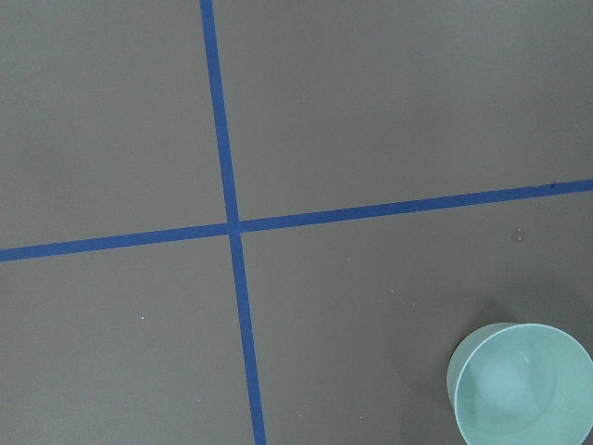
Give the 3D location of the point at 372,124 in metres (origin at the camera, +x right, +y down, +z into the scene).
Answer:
(0.066, -0.086, 0.371)

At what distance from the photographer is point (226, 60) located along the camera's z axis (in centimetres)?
36.2

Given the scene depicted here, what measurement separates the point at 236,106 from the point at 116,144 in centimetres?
10.6

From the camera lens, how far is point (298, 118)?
0.368 metres

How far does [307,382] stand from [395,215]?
0.543 feet

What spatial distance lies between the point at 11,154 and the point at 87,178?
0.065 m

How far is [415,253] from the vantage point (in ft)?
1.242

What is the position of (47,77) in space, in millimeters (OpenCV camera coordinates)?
(-206, -122, 356)

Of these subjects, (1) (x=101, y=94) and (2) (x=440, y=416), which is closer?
(1) (x=101, y=94)

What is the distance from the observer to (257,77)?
364 mm

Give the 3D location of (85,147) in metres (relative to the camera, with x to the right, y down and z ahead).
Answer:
(-0.176, -0.064, 0.360)

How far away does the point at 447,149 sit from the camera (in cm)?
37.6

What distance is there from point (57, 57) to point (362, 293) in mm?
325

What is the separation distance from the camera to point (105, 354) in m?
0.368

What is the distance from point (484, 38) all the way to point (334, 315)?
27.4cm

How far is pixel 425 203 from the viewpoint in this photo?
377 millimetres

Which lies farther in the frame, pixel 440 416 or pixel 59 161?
pixel 440 416

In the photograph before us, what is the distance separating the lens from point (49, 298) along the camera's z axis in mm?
363

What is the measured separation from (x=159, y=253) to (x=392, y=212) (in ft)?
0.667

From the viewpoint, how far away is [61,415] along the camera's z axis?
36.8cm
